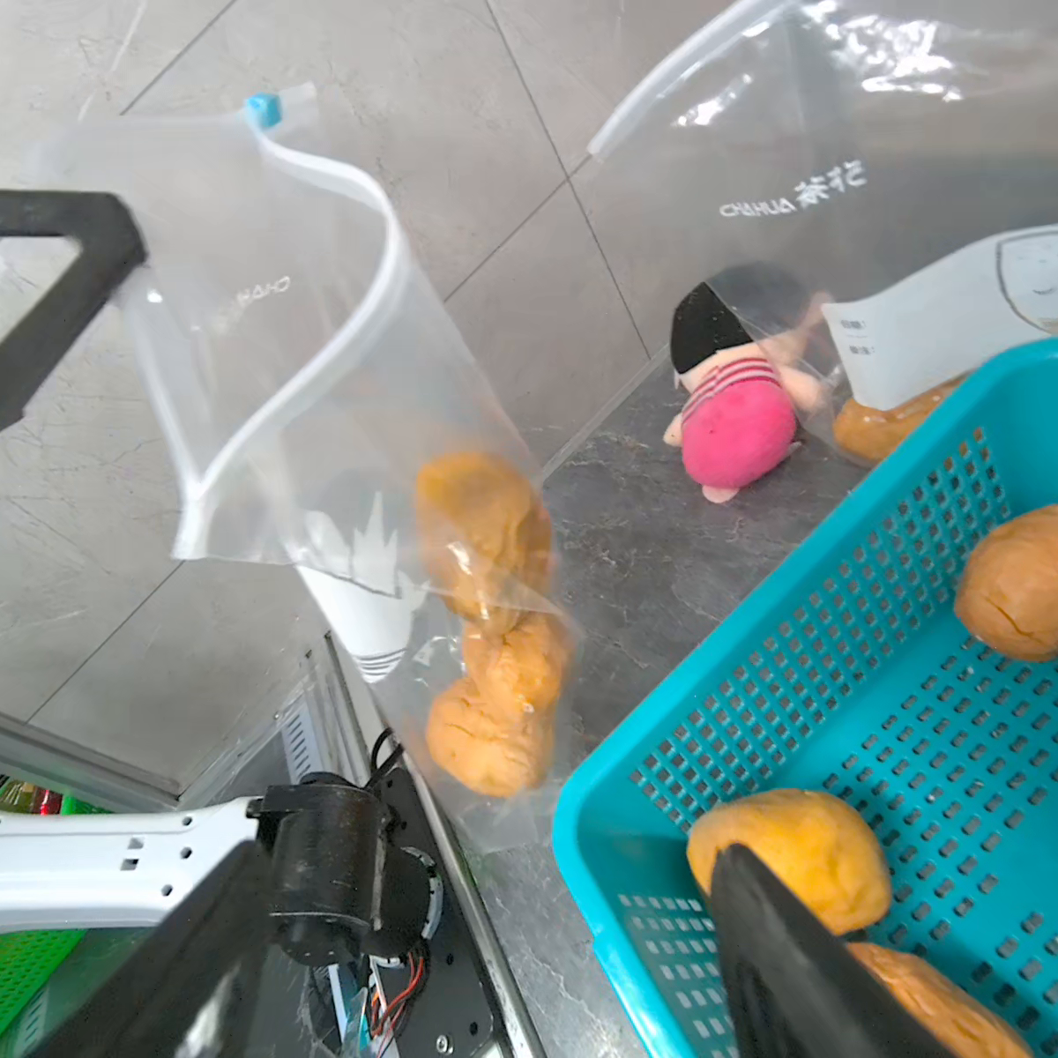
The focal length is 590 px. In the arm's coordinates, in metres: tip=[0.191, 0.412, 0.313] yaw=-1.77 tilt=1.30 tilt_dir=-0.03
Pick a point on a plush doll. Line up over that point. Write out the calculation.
Plush doll: at (737, 420)
Going straight down, the gripper lands: below the picture
Offset right in the picture ≈ 0.067 m
Offset up in the picture ≈ 0.333 m
Picture right, in the arm's axes = (cos(yaw), sin(yaw)) = (cos(-1.77), sin(-1.77)) = (-0.198, -0.980)
Picture up, in the arm's axes = (-sin(yaw), cos(yaw)) = (0.980, -0.198)
Move = offset right × picture right + offset up × picture up = 0.067 × (-0.198, -0.980) + 0.333 × (0.980, -0.198) = (0.313, -0.132) m
Target = tip + move = (0.191, 0.412) + (0.313, -0.132) = (0.504, 0.280) m
Length of the move = √(0.313² + (-0.132)²) = 0.340 m
Lined up already (within 0.02 m)? 0.340 ≥ 0.02, so no
